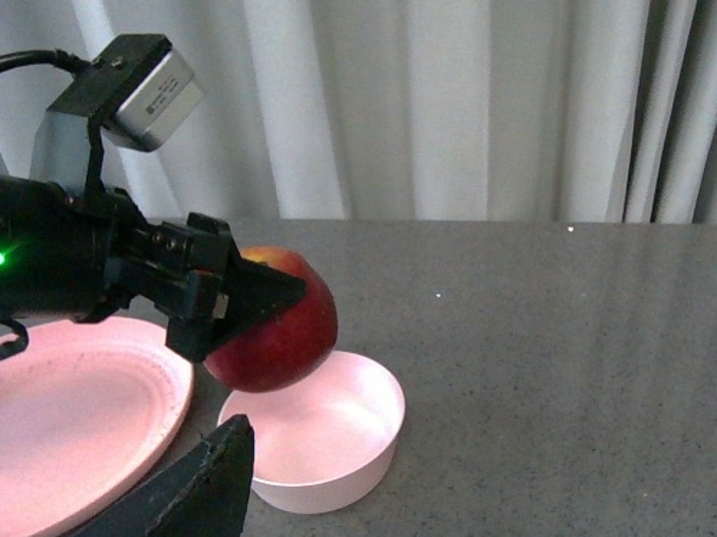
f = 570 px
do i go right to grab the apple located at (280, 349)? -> no
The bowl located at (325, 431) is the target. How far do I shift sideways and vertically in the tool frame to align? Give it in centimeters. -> 9.6 to the left, then 22.5 down
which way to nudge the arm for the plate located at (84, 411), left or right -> left
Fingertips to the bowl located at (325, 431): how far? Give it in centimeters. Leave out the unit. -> 34.5
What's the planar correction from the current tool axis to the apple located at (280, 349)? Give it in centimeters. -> 10.2 to the left, then 11.8 down
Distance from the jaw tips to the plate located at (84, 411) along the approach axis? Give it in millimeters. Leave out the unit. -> 262
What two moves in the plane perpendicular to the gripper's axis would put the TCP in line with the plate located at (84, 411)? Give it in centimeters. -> 28.7 to the left, then 22.4 down
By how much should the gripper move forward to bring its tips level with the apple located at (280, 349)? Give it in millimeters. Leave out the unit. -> 195
